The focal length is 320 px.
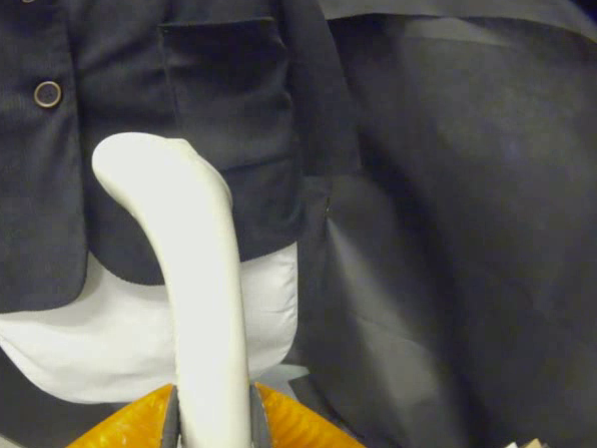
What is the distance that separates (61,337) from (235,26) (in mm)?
337

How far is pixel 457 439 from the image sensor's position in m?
0.524

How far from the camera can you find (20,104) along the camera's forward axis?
14.9 centimetres

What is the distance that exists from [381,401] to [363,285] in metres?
0.400

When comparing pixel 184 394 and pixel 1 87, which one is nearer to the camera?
pixel 184 394

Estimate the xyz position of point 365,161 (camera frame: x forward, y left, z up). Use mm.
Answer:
(609, -133, 138)

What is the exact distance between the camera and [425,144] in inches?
18.09

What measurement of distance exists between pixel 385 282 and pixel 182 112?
0.595 metres

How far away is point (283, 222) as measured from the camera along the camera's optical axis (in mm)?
269

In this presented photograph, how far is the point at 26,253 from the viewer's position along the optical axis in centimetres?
18.2

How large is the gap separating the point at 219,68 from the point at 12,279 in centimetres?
25.3

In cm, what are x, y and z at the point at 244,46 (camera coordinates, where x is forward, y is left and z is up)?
(20.3, 2.9, 15.3)

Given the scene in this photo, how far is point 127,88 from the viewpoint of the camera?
0.600ft

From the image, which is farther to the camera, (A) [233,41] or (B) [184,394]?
(A) [233,41]

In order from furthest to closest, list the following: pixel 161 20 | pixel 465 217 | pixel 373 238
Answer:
pixel 373 238, pixel 465 217, pixel 161 20

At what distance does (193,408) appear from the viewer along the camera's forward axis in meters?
0.097

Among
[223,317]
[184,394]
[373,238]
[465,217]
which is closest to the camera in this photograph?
[184,394]

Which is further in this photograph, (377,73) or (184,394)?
(377,73)

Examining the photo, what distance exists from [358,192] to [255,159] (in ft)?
1.523

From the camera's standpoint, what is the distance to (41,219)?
181 millimetres

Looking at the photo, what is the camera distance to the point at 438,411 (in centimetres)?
58.8

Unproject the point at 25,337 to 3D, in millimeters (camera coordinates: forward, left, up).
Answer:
(201, 249, -117)

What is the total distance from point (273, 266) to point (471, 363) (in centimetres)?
49.1
